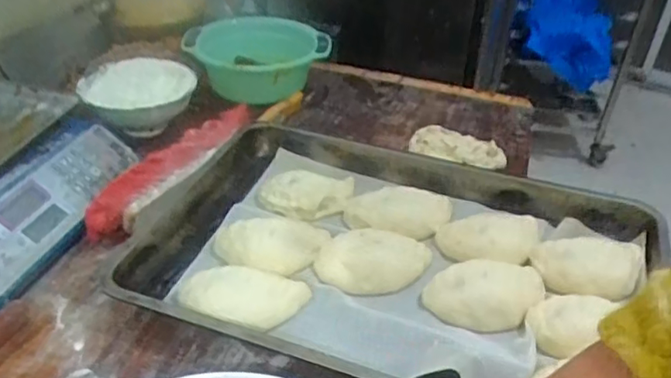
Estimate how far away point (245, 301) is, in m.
0.62
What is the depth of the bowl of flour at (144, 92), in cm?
92.2
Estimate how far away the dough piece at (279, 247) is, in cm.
70.5
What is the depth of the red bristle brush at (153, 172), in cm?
82.0
